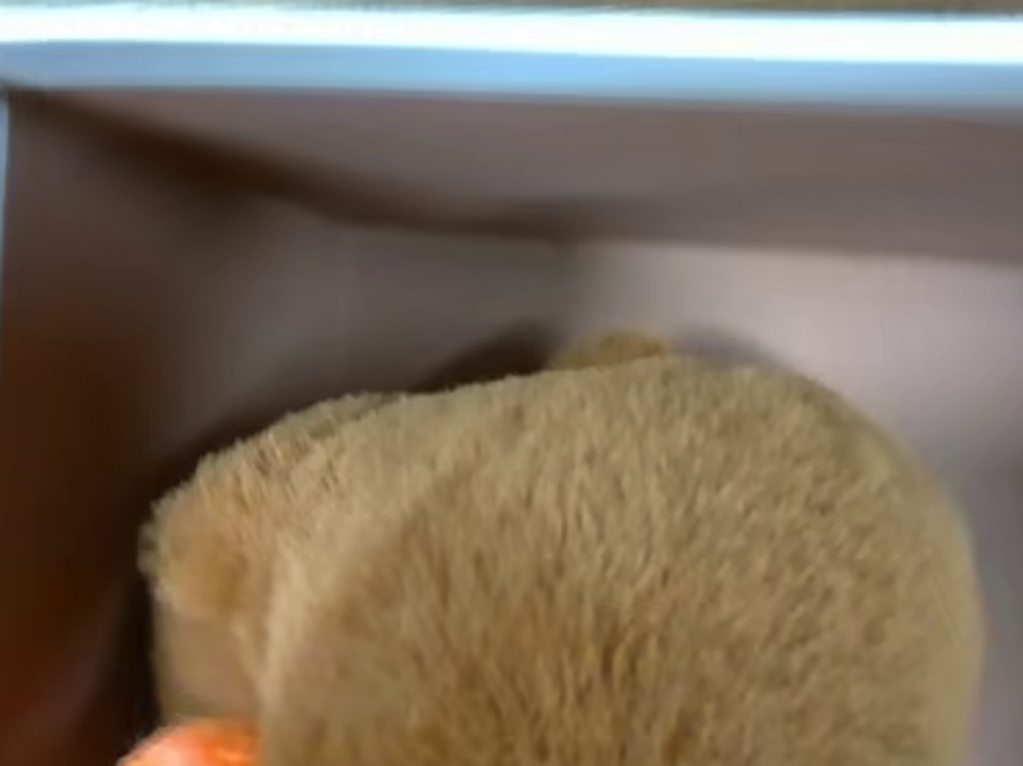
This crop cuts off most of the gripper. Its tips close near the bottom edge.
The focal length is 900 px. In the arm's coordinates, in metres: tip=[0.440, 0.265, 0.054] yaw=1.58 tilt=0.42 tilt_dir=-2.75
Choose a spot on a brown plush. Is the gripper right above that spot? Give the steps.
Brown plush: at (568, 598)
Going straight down, the gripper lands at: (567, 763)
Error right in the picture ~ 0.003 m
Error up in the picture ~ 0.023 m
Picture right, in the arm's axes = (cos(yaw), sin(yaw)) = (cos(1.58), sin(1.58)) = (-0.009, 1.000)
Picture up, in the arm's axes = (-sin(yaw), cos(yaw)) = (-1.000, -0.009)
Move = error right * picture right + error up * picture up = 0.003 * (-0.009, 1.000) + 0.023 * (-1.000, -0.009) = (-0.023, 0.003) m
New position = tip + move = (0.440, 0.265) + (-0.023, 0.003) = (0.417, 0.268) m
Length of the move = sqrt((-0.023)**2 + 0.003**2) = 0.023 m
Lined up (within 0.02 m)? 0.023 >= 0.02, so no
